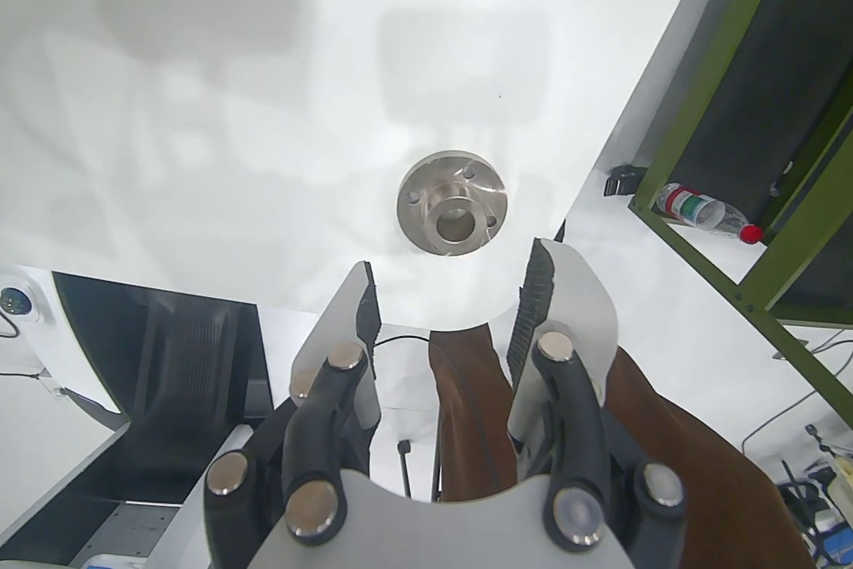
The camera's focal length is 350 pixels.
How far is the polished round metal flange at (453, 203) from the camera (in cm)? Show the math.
Real size ≈ 5.4 cm
Edge pixels: (397, 203), (507, 203)
Size in the image = 507 - 397 = 110 px
Depth = focal length · real size / size in the image = 350 · 5.4 / 110 = 17.2 cm
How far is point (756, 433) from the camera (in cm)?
181.6
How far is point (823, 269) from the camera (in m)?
0.511
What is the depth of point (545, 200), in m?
0.187
